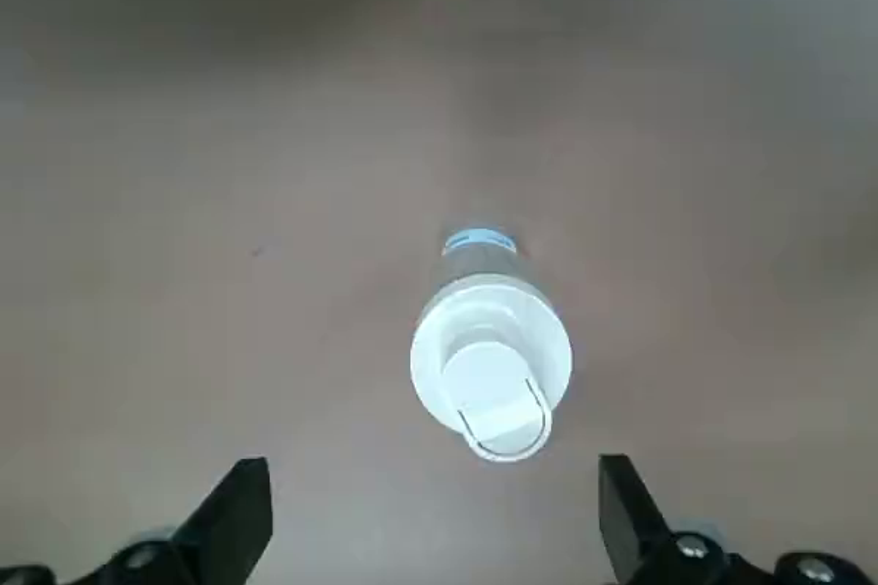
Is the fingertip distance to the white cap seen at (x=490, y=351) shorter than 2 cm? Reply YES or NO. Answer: NO
